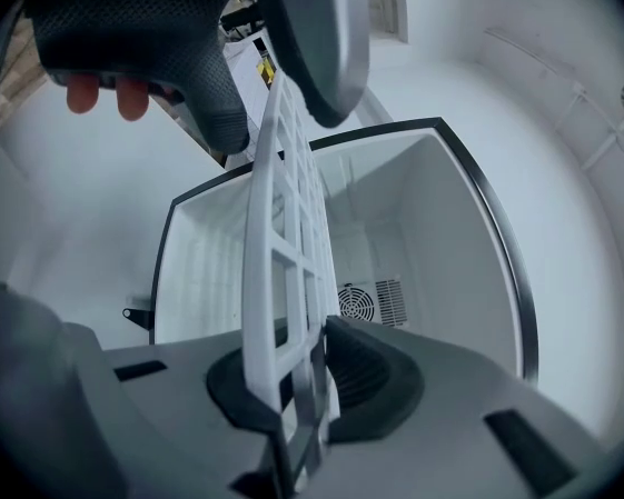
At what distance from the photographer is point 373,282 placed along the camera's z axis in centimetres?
31.7

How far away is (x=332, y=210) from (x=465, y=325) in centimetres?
26.4

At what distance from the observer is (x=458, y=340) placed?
0.16 m

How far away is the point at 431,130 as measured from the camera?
0.14 m

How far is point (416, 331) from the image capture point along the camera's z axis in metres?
0.27

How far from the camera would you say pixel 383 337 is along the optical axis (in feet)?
0.22

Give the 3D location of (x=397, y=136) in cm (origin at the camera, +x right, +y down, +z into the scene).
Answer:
(10.0, -13.1, 15.6)

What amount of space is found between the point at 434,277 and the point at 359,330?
0.22m

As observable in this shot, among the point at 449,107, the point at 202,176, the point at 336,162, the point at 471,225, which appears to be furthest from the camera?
the point at 449,107

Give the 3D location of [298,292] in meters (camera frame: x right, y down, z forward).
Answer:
(-0.006, 0.021, 0.080)

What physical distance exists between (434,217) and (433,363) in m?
0.21

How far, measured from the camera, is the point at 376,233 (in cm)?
34.2

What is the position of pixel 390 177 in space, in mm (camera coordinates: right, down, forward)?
(116, -105, 218)

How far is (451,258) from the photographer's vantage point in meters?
0.17

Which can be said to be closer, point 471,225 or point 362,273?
point 471,225

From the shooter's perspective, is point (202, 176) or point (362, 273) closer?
point (362, 273)

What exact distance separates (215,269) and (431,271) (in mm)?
393

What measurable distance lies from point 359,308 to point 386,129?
11.60 inches

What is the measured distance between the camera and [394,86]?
3.020ft

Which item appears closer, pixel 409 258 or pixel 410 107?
pixel 409 258

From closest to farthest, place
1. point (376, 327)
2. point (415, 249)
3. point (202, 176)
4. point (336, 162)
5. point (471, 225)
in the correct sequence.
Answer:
point (376, 327) < point (471, 225) < point (336, 162) < point (415, 249) < point (202, 176)

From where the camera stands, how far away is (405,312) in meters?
0.28

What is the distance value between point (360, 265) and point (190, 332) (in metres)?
0.34
